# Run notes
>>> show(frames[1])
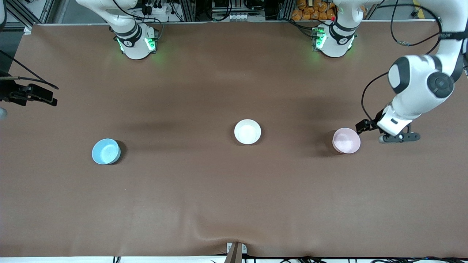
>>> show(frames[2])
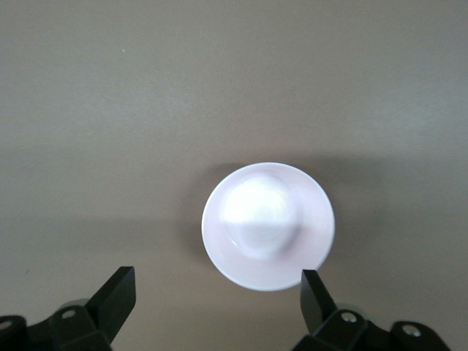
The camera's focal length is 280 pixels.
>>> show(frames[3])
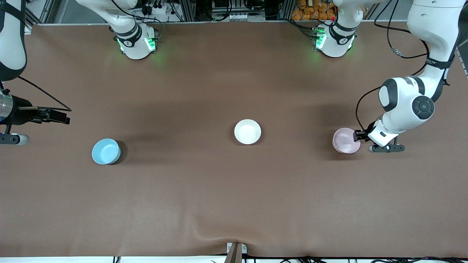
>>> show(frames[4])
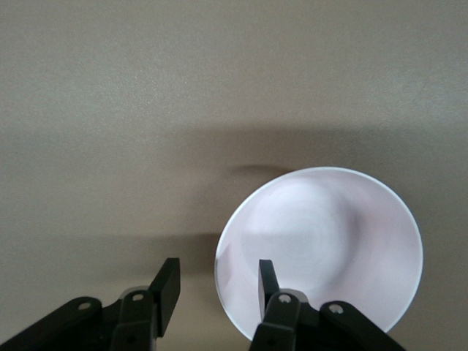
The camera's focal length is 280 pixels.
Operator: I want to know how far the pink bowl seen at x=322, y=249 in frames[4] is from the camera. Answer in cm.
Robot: 20.3 centimetres, roughly.
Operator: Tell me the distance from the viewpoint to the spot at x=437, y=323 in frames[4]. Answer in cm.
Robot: Around 21.8 centimetres.
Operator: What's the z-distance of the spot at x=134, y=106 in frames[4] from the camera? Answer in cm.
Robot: Depth: 18.3 centimetres.
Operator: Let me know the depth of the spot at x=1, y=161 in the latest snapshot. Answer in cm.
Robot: Looks like 18.6 centimetres.
